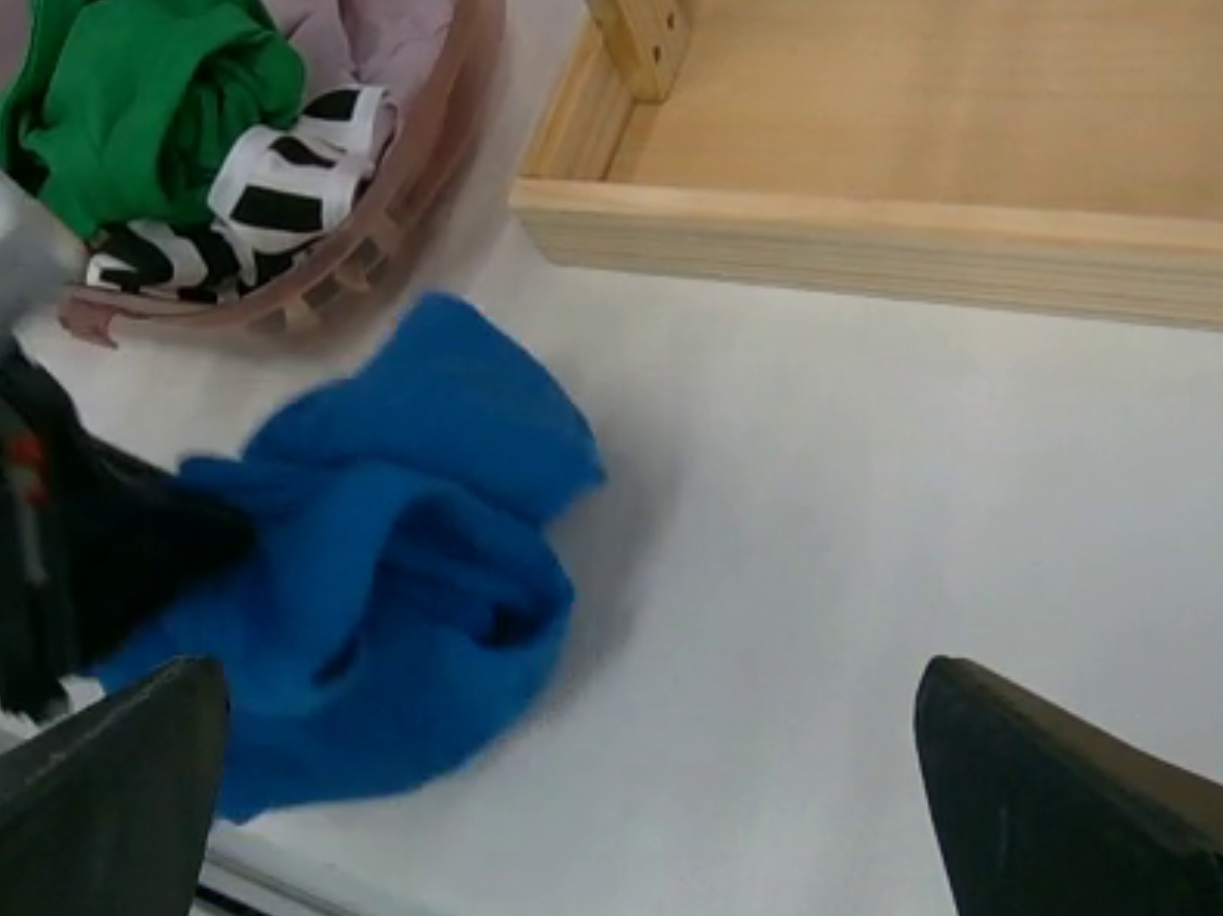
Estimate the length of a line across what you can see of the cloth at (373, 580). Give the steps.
True size ~ 13.9 cm
Endpoints: (251, 444), (504, 726)
Apparent size = sqrt((504 - 251)**2 + (726 - 444)**2) = 379 px
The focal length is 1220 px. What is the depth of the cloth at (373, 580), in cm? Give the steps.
Distance = focal length * true size / apparent size = 1220 * 13.9 / 379 = 44.7 cm
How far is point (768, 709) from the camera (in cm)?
48.1
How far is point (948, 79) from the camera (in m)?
0.559
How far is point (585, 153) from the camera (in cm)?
59.7
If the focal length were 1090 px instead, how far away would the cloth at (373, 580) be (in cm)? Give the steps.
Distance = focal length * true size / apparent size = 1090 * 13.9 / 379 = 40.0 cm
